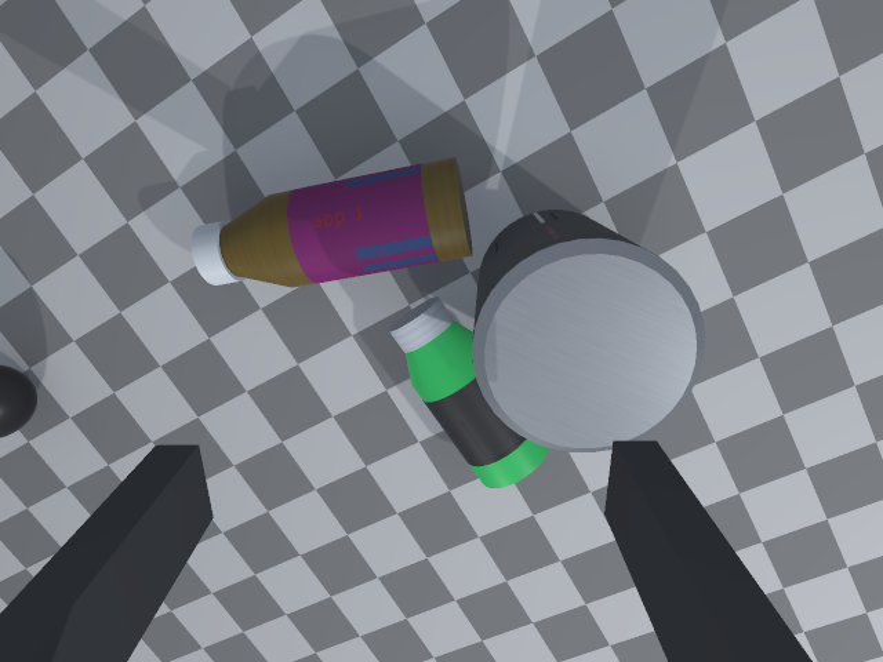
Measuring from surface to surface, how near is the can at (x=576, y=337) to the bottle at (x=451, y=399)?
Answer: about 0.5 centimetres
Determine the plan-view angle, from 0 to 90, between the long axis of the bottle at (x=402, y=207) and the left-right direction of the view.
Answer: about 11 degrees
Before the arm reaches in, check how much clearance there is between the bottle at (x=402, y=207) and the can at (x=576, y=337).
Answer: about 0.6 centimetres
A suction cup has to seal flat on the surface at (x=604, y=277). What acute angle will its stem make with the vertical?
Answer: about 0 degrees
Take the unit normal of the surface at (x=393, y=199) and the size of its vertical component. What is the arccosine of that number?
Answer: about 27 degrees
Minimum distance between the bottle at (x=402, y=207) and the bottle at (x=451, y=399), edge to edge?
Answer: about 1.8 centimetres
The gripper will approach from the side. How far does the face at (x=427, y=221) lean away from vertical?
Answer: about 86 degrees
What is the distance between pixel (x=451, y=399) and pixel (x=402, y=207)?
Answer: about 9.2 centimetres
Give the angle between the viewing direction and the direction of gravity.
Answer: about 19 degrees
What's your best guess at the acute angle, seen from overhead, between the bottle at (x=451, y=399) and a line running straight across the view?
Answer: about 56 degrees
